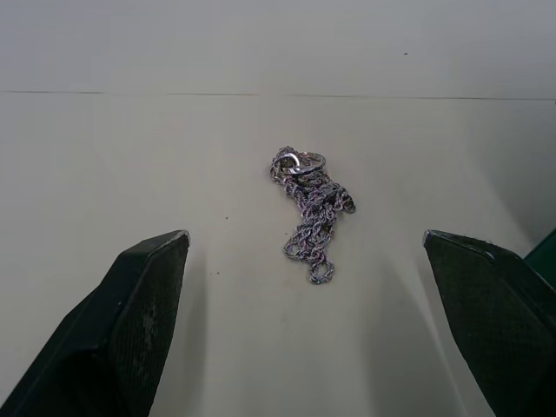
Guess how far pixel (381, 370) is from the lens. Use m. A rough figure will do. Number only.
0.10

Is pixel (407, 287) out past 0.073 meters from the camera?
yes

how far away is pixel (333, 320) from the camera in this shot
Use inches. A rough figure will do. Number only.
4

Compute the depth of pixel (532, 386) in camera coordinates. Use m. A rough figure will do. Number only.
0.06

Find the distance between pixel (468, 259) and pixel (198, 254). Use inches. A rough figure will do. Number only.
3

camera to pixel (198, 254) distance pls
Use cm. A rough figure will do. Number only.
12

